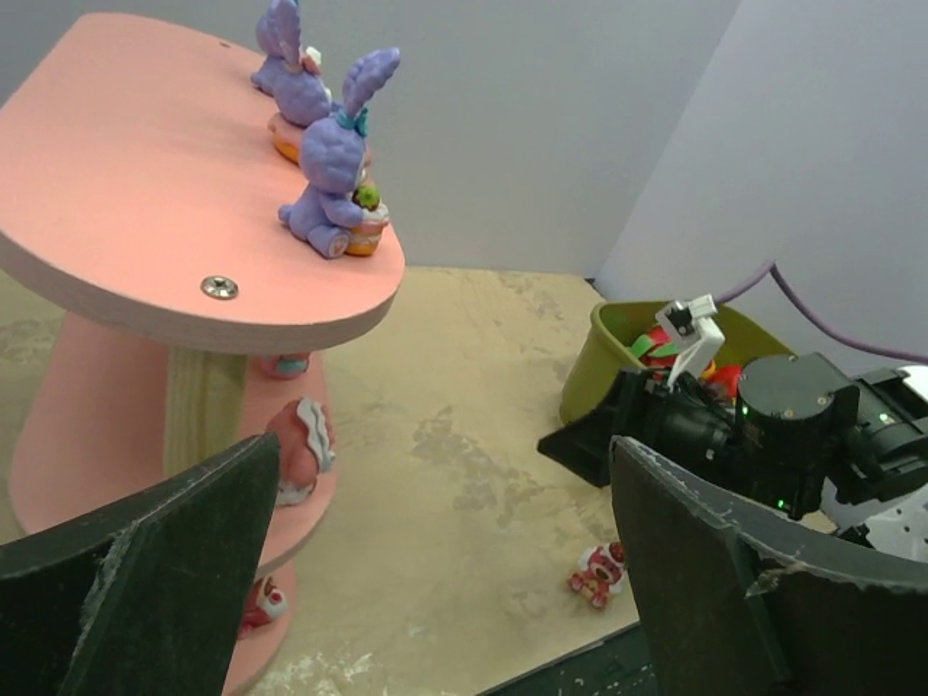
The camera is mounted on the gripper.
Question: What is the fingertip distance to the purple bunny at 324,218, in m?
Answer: 0.151 metres

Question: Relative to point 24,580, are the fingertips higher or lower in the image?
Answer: higher

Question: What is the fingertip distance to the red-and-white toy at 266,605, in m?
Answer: 0.356 metres

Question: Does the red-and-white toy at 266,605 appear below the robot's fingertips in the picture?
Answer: yes

